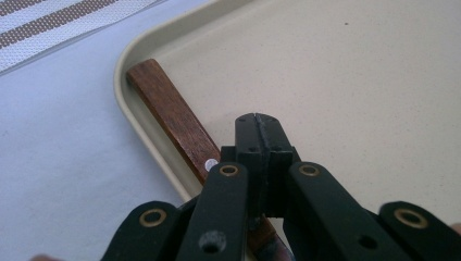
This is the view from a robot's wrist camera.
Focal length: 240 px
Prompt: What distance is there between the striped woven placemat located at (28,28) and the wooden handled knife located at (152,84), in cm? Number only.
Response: 8.7

